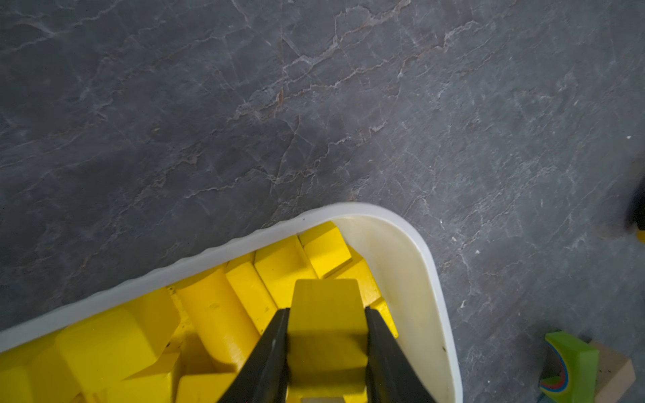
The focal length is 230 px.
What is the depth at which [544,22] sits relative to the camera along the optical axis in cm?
20.7

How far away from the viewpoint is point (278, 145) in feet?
0.514

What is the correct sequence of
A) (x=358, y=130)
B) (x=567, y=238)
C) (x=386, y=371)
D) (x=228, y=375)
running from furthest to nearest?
(x=567, y=238), (x=358, y=130), (x=228, y=375), (x=386, y=371)

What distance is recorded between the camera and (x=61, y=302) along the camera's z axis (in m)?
0.132

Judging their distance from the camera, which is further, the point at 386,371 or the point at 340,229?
the point at 340,229

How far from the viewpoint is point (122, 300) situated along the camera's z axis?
8.4 cm

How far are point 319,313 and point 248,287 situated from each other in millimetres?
62

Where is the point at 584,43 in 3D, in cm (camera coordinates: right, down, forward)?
(25.7, -14.1, 22.2)

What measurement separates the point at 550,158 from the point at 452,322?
179 millimetres

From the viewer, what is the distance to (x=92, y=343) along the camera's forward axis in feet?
0.327

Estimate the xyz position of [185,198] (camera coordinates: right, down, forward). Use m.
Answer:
(-0.090, 0.002, 0.145)

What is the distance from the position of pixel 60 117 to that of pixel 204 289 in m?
0.122

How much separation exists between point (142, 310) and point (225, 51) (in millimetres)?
145

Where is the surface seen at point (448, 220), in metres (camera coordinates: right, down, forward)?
(0.107, 0.020, 0.195)

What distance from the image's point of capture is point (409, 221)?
18.6 cm

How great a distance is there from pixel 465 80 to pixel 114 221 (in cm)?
27.4

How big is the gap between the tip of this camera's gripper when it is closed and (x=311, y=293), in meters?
0.015

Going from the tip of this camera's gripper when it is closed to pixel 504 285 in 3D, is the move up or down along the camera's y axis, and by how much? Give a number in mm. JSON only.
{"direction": "down", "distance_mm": 31}

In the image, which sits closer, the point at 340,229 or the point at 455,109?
the point at 340,229

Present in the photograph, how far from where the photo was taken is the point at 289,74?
155 millimetres

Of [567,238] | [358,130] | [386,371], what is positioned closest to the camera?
[386,371]

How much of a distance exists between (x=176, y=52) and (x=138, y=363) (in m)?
0.160

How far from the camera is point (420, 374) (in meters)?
0.150

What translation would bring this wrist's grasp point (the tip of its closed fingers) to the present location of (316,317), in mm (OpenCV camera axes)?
(-3, -9, -13)

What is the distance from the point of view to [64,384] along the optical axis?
4.37 inches

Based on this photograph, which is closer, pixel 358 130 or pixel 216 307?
pixel 216 307

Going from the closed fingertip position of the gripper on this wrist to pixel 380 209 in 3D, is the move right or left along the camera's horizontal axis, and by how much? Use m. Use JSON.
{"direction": "right", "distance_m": 0.026}
